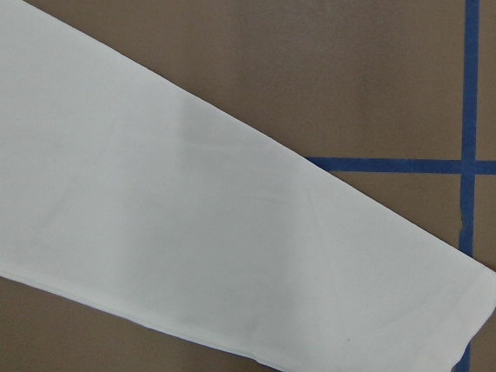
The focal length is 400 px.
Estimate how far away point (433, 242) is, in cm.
28.9
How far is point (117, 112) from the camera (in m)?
0.301
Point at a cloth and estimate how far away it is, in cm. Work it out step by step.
Pixel: (151, 210)
Edges: (148, 326), (257, 131)
Size in pixels = sqrt((257 - 148)^2 + (326 - 131)^2) = 223 px
Physical size: about 16.5 cm
Distance = focal length * physical size / size in pixels = 400 * 16.5 / 223 = 29.6 cm
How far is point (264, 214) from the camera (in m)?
0.295
